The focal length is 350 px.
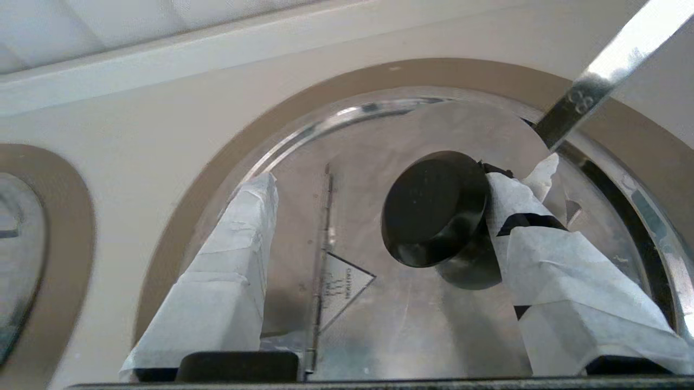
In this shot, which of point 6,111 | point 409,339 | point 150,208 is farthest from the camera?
point 6,111

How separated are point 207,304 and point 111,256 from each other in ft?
0.62

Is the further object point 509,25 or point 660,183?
point 509,25

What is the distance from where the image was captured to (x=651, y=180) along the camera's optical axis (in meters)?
0.18

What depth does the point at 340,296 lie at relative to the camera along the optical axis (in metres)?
0.18

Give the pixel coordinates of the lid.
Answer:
(412, 304)

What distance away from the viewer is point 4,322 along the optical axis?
7.79 inches

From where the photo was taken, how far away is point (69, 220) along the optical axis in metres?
0.24

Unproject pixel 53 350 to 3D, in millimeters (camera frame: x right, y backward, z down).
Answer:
(-162, -188, 84)

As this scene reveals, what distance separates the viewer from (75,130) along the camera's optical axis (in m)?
0.30

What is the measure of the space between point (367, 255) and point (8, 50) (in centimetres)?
37.5

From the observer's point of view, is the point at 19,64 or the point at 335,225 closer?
the point at 335,225

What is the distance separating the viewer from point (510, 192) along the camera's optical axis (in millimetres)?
105

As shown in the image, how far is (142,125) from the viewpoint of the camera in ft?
0.94

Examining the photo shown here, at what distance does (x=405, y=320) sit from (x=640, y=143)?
6.54 inches

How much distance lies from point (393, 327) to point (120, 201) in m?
0.21

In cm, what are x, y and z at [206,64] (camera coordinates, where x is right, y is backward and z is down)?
(-12.5, -30.5, -11.6)

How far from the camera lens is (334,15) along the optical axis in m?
0.28

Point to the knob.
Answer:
[434,209]
